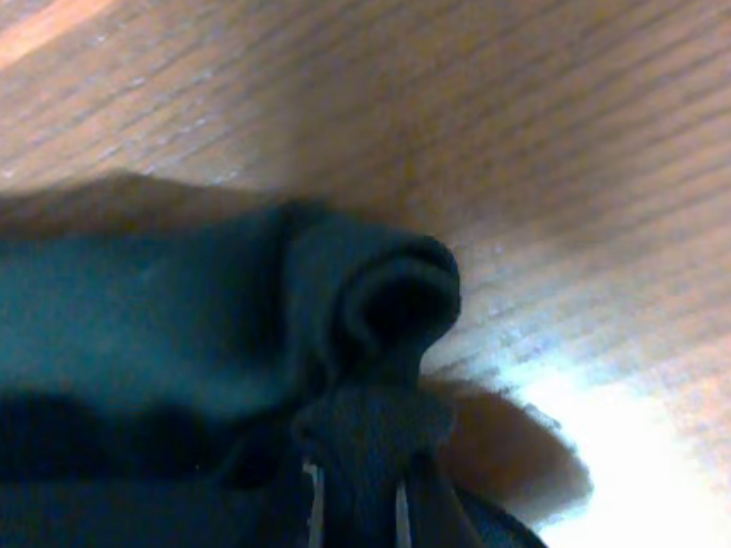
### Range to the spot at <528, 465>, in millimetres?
113 mm

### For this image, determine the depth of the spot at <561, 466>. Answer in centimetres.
11.2 cm

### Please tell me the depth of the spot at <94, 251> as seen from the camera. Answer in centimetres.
10.6 cm

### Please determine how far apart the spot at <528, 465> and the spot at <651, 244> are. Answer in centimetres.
5.0 cm

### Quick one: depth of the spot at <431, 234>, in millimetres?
102 mm

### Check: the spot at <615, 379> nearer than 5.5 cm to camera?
No

